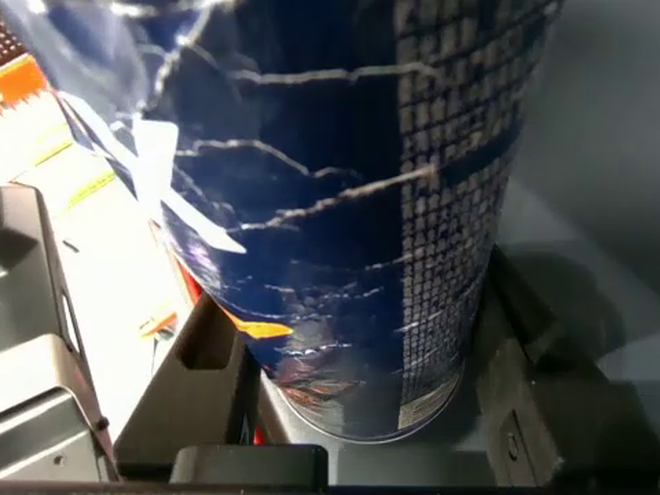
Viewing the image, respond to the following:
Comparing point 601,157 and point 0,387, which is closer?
point 601,157

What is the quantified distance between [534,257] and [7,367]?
37.4cm

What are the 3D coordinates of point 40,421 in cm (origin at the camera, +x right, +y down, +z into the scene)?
(-21.3, 12.8, 32.7)

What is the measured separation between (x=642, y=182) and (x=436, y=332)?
0.149 meters

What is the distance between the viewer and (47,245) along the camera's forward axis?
422mm

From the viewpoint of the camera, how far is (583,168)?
186 mm

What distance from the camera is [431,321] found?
0.076m

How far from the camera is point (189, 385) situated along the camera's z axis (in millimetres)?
82

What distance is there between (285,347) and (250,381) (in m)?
0.018

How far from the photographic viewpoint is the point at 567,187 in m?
0.183

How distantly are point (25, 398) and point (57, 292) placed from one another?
0.101 metres

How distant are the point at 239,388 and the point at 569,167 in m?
0.169

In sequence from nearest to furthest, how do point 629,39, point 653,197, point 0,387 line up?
point 653,197, point 629,39, point 0,387

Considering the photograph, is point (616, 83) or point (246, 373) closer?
point (246, 373)

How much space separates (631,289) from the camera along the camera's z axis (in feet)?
0.516

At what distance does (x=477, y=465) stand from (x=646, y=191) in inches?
4.90

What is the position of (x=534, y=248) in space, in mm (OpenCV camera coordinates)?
(79, 0, 173)

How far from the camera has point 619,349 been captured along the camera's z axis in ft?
0.487

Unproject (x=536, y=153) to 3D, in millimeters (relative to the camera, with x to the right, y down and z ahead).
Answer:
(91, -41, 195)

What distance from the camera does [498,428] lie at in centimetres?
9.4

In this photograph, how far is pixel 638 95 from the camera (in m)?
0.199

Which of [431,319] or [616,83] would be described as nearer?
[431,319]

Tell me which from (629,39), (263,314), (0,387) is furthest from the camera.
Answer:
(0,387)
